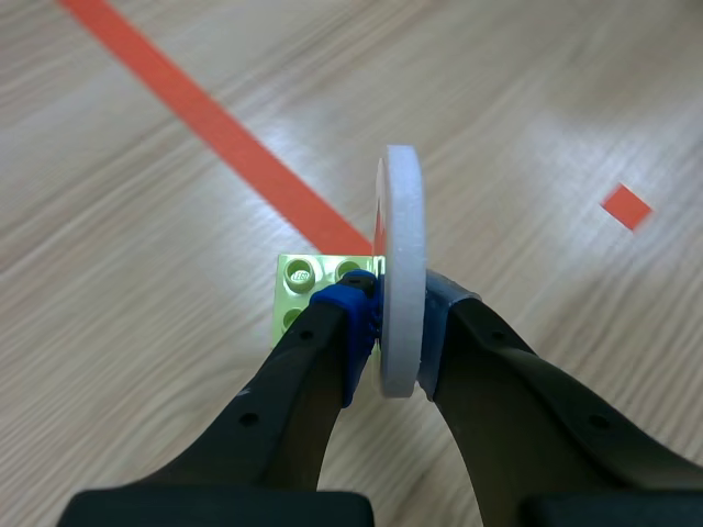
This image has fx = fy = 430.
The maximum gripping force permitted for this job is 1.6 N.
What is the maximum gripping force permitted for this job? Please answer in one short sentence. The maximum permitted gripping force is 1.6 N.
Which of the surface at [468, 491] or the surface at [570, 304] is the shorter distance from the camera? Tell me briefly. The surface at [468, 491] is nearer.
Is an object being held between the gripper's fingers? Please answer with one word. Yes
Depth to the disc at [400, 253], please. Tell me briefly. Maybe 11.0 centimeters.
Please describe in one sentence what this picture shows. A gripper with black fingers and blue tips holds a thin, pale object on its edge above a wood-grain surface, with a studded toy brick and red markings visible below.
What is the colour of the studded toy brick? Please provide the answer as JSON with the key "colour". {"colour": "green"}
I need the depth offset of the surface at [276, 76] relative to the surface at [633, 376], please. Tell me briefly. The surface at [276, 76] sits 4.9 centimeters further back.
